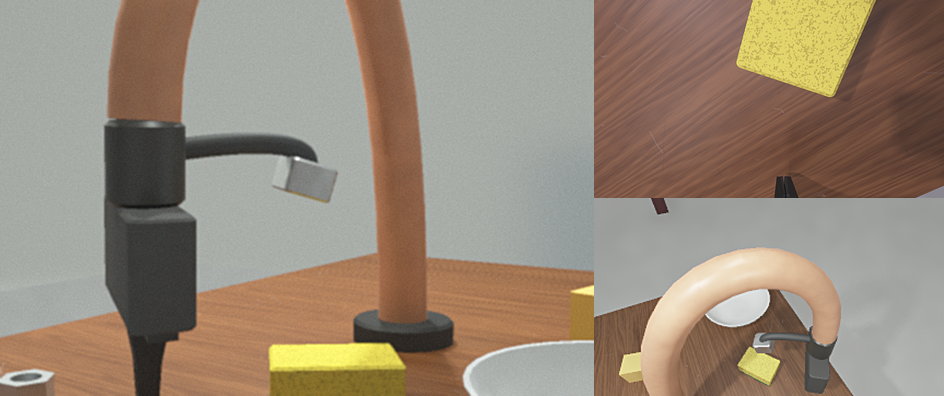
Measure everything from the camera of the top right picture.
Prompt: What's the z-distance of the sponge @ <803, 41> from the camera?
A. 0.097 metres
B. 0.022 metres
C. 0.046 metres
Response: A. 0.097 metres

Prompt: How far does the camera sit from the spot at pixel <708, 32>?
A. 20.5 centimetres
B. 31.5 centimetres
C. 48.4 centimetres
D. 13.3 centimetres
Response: D. 13.3 centimetres

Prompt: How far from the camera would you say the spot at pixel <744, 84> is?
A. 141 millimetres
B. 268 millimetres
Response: A. 141 millimetres

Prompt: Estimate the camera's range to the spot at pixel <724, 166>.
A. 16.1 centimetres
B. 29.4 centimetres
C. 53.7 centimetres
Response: A. 16.1 centimetres

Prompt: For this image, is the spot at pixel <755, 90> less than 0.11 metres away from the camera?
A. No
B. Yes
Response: A. No

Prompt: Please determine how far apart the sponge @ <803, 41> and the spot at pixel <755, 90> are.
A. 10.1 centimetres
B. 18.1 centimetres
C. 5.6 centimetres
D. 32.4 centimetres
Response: C. 5.6 centimetres

